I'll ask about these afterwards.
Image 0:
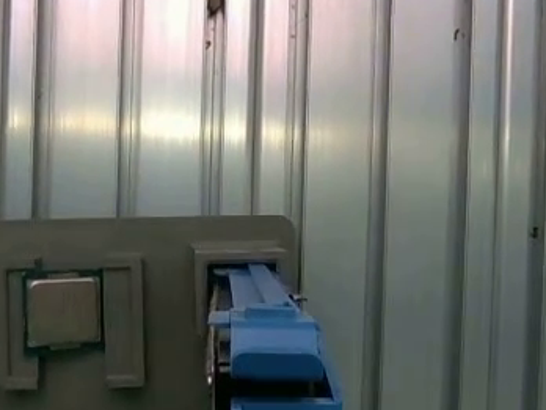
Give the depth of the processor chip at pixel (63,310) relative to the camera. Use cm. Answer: About 27.0 cm.
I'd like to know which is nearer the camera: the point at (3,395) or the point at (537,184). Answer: The point at (3,395).
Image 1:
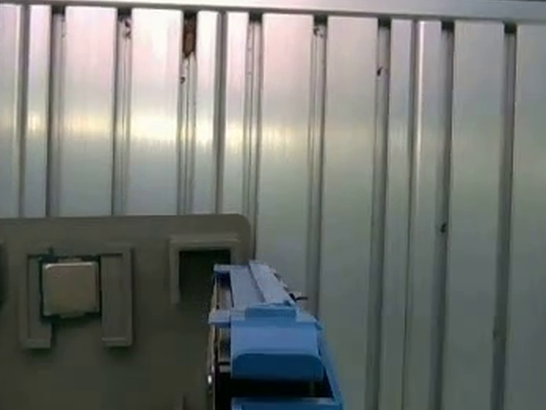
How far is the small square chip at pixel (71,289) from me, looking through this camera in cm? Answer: About 35.2 cm.
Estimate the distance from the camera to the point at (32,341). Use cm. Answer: About 34.9 cm.
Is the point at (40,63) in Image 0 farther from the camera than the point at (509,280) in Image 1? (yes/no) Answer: No.
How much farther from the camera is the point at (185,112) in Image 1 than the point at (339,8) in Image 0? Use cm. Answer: 7.7 cm.
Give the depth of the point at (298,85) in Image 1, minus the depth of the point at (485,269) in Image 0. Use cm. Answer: 7.6 cm.
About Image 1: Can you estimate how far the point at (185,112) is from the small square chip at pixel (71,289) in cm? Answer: About 12.7 cm.
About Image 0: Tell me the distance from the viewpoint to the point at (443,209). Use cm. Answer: About 31.0 cm.
